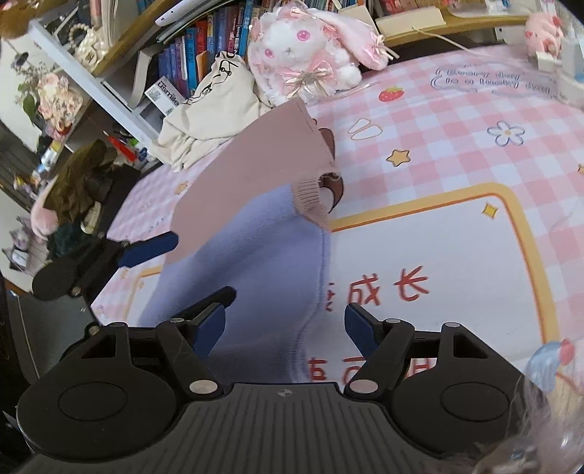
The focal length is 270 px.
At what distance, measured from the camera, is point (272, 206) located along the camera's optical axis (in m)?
0.217

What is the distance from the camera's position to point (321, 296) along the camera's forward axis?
0.217 meters

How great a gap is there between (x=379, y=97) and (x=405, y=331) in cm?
35.2

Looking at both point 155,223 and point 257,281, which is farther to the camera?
point 155,223

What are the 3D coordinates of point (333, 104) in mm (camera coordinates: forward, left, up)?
(380, -80, 216)

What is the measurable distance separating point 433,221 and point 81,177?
89.0cm

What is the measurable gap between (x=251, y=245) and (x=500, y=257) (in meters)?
0.206

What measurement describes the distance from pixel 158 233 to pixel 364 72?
0.463m

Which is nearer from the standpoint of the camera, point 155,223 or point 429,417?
point 429,417

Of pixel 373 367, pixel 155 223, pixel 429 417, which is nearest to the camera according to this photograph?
pixel 429 417

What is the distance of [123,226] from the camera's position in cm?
60.9

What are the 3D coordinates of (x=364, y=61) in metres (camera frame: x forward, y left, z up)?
(0.338, -0.127, 0.279)

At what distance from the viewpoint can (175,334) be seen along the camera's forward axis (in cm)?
8.1

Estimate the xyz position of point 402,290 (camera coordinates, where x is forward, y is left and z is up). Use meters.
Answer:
(0.185, -0.088, -0.035)

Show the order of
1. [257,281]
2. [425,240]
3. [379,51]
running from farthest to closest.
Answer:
[379,51], [257,281], [425,240]

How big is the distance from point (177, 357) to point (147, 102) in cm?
75.1

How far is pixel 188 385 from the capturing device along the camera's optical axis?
57 millimetres

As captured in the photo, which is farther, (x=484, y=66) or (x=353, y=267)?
(x=484, y=66)

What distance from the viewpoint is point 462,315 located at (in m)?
0.149

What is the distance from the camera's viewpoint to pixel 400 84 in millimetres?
323

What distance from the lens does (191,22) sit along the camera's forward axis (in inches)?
15.73

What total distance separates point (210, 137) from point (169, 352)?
1.724 ft

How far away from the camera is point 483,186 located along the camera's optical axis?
0.184 metres
